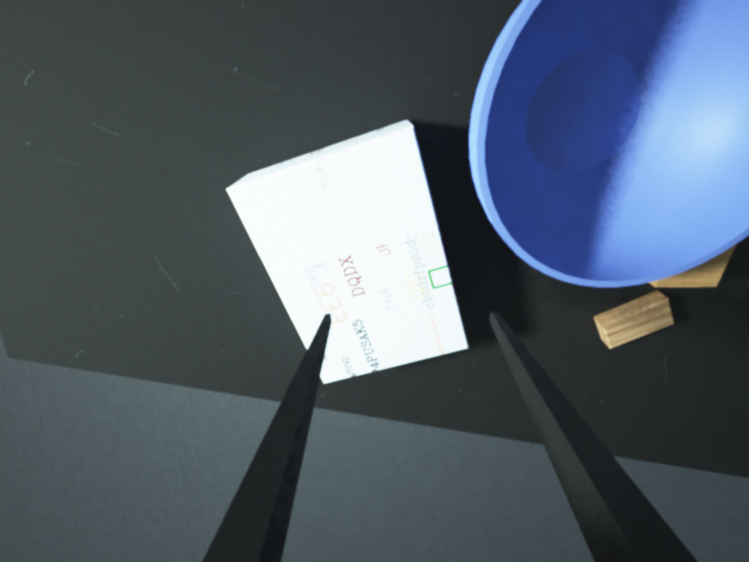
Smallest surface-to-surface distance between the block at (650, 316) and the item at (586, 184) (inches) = 2.7
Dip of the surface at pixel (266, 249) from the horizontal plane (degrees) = 0
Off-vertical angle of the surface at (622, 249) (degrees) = 18
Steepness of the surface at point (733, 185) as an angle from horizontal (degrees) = 75
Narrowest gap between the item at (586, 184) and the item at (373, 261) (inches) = 0.8
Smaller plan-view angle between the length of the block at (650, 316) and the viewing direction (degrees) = 60
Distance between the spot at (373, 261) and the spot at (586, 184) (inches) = 5.0
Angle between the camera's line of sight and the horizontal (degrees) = 62
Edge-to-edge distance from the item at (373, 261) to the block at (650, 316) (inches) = 3.7
